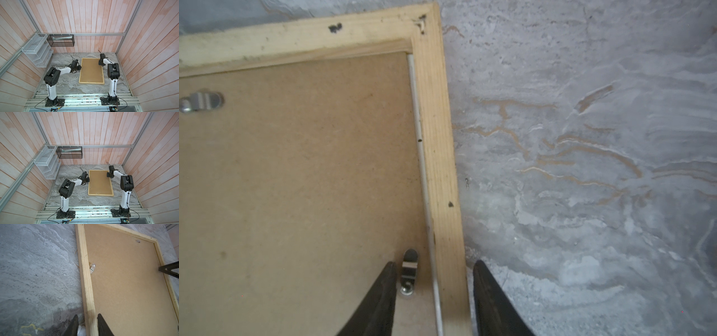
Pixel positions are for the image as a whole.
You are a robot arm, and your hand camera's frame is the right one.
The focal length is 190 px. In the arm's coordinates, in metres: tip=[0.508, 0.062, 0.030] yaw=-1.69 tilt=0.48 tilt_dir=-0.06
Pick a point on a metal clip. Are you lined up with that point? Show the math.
Metal clip: pixel (409, 270)
Where the gripper would land: (433, 271)
Error right in the image: about -0.012 m
Error up in the image: about -0.001 m
Image right, in the arm's axes = (cos(yaw), sin(yaw)) = (cos(-1.69), sin(-1.69)) = (-0.119, -0.993)
Image up, in the arm's axes = (-sin(yaw), cos(yaw)) = (0.993, -0.119)
Move = error right * image right + error up * image up = -0.012 * (-0.119, -0.993) + (-0.001) * (0.993, -0.119) = (0.000, 0.012) m
Goal = tip + move = (0.508, 0.062) + (0.000, 0.012) = (0.508, 0.074) m
Distance to move = sqrt(0.000^2 + 0.012^2) = 0.012 m
Lined up (within 0.02 m)? 0.012 < 0.02, so yes
